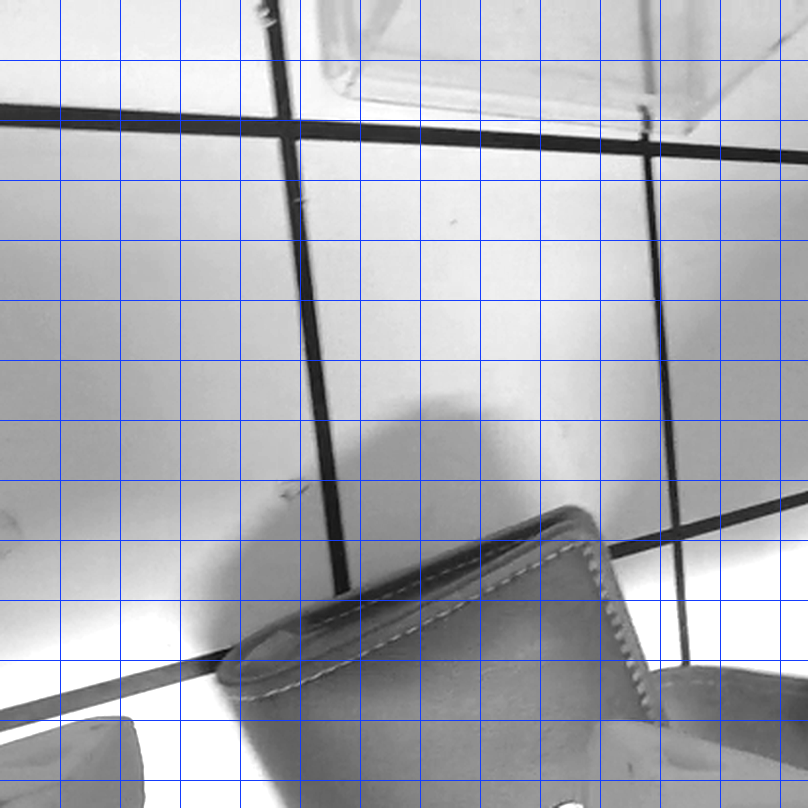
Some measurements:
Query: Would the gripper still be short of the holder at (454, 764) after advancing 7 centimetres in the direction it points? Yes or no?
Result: no
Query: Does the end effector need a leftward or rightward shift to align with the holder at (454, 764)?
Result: right
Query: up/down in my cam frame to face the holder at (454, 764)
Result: down
